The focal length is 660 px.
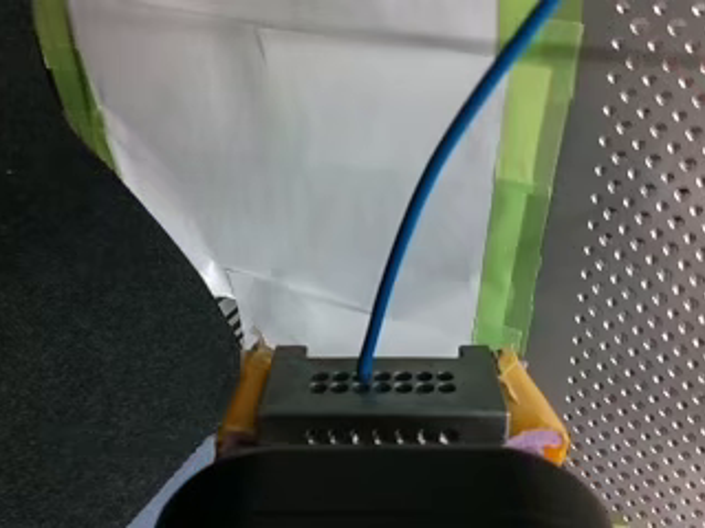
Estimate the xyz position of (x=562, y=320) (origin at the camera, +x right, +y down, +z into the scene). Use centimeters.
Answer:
(16.0, 4.3, 49.8)

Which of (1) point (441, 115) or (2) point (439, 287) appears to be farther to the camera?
(2) point (439, 287)

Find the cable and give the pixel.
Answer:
(421, 192)

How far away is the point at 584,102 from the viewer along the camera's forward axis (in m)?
0.413

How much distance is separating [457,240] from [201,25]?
0.256 m

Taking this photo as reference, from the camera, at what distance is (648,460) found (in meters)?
0.528

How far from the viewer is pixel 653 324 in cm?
46.8

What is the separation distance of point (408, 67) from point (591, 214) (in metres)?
0.160

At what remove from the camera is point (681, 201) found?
41.5 cm

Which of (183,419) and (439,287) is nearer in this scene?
(439,287)

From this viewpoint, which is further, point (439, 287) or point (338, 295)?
point (338, 295)

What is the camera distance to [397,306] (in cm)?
57.3

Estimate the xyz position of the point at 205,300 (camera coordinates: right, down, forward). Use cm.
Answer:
(-15.3, 3.8, 69.5)

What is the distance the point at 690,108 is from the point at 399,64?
0.186 meters

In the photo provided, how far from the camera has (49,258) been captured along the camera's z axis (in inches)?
23.17

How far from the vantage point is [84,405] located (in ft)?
1.903

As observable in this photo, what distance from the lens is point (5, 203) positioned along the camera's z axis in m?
0.578

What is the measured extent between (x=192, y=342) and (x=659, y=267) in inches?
17.53
